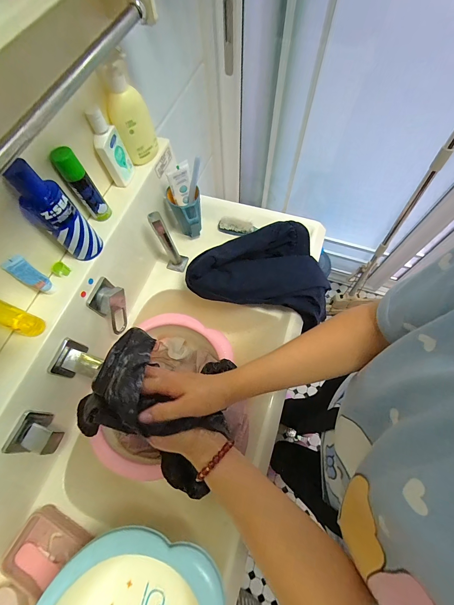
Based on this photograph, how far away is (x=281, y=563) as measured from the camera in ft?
0.820

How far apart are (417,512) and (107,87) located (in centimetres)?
66.2

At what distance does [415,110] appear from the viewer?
42.15 inches

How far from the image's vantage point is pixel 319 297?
1.900 feet

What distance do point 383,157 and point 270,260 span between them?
1.128 m

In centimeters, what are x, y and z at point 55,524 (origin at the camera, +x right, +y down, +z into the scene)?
(-28.0, 36.4, 44.3)

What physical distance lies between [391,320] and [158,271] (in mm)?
527

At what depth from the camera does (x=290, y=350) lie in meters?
0.335

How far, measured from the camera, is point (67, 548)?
17.29 inches

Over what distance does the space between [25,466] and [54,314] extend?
1.019 ft

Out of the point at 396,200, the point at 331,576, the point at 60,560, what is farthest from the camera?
the point at 396,200

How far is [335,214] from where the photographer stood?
1604 mm

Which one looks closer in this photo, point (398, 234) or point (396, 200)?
point (398, 234)

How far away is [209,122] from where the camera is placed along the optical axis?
949 millimetres

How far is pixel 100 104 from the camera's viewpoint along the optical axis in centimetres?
46.8

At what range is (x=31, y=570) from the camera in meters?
0.438

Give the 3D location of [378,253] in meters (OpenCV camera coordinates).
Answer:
(0.604, -0.196, 1.076)

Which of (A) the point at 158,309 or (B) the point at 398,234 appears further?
(B) the point at 398,234

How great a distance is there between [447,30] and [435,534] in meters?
1.163

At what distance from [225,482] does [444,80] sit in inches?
55.85

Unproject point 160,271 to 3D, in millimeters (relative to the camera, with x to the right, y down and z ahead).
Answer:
(-165, -78, 674)

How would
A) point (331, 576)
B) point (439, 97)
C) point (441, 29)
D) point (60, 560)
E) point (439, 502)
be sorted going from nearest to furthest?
point (439, 502) → point (331, 576) → point (60, 560) → point (441, 29) → point (439, 97)

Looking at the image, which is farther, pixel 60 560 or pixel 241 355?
pixel 241 355
